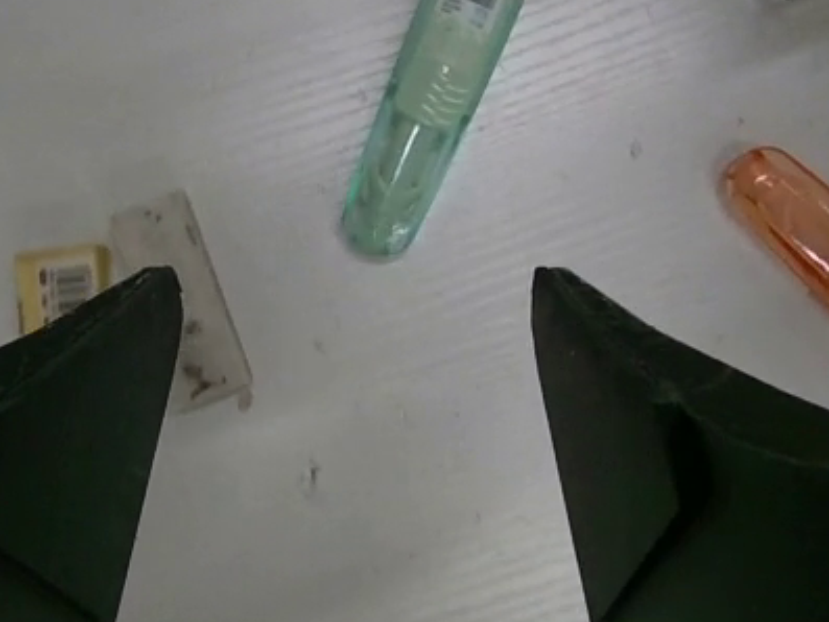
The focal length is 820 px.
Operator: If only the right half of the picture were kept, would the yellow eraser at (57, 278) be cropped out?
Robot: Yes.
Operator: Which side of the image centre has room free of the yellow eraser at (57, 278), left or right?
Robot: Right.
